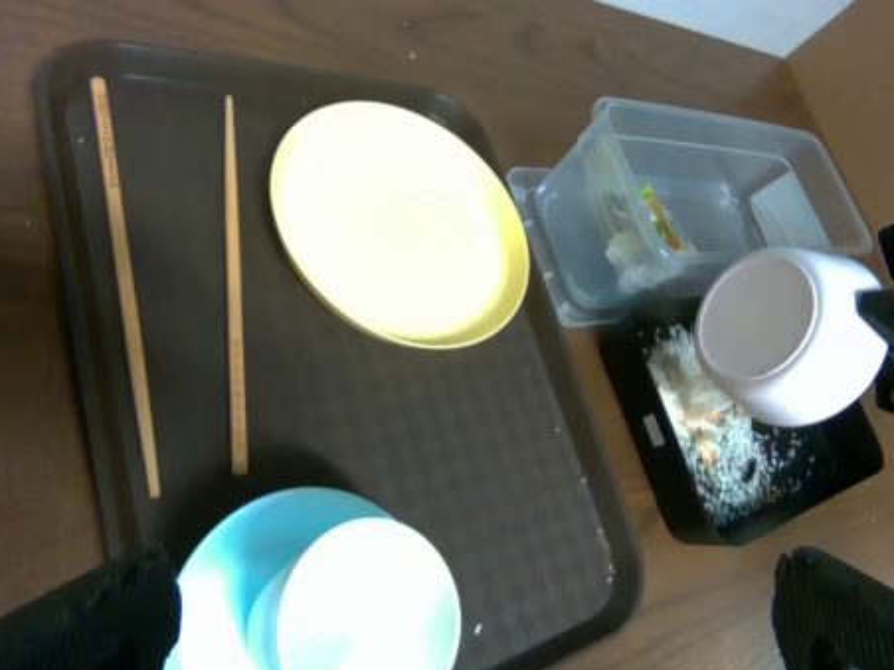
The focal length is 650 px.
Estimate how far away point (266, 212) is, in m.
0.39
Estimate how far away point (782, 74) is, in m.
0.92
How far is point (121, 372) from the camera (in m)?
0.31
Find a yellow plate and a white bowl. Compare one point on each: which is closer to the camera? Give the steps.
Yellow plate: at (394, 208), depth ≈ 43.8 cm
White bowl: at (790, 348), depth ≈ 36.9 cm
Depths: 36.9 < 43.8
Answer: white bowl
